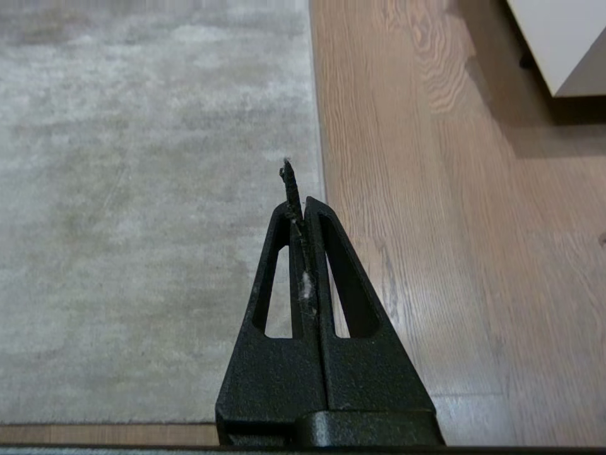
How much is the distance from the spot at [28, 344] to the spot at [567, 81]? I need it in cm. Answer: 114.6 cm
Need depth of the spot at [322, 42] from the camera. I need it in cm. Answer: 111.0 cm
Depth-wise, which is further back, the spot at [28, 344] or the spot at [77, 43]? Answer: the spot at [77, 43]
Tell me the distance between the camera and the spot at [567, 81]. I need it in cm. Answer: 85.2 cm
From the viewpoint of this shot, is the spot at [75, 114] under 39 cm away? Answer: no
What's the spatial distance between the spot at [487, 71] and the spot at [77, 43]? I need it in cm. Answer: 108.7 cm
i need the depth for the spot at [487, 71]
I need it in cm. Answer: 107.1 cm
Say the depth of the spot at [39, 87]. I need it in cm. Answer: 100.0 cm
